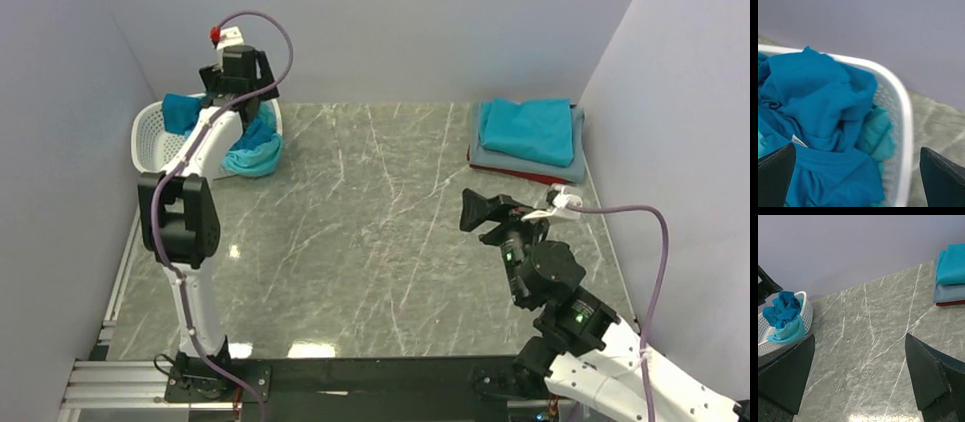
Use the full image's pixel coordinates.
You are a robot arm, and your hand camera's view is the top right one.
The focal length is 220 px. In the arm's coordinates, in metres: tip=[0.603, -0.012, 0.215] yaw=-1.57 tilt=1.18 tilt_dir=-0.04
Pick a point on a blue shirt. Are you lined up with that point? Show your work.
Blue shirt: at (819, 101)
Spot straight below the gripper: (851, 167)
Error right in the picture ≈ -0.036 m
Error up in the picture ≈ 0.058 m
Picture right, in the arm's axes = (cos(yaw), sin(yaw)) = (cos(-1.57), sin(-1.57)) = (0.001, -1.000)
Picture up, in the arm's axes = (-sin(yaw), cos(yaw)) = (1.000, 0.001)
Move = error right * picture right + error up * picture up = -0.036 * (0.001, -1.000) + 0.058 * (1.000, 0.001) = (0.058, 0.036) m
Goal = tip + move = (0.603, -0.012) + (0.058, 0.036) = (0.661, 0.024) m
Distance to move = sqrt(0.058^2 + 0.036^2) = 0.068 m
Lined up (within 0.02 m)? 0.068 >= 0.02, so no
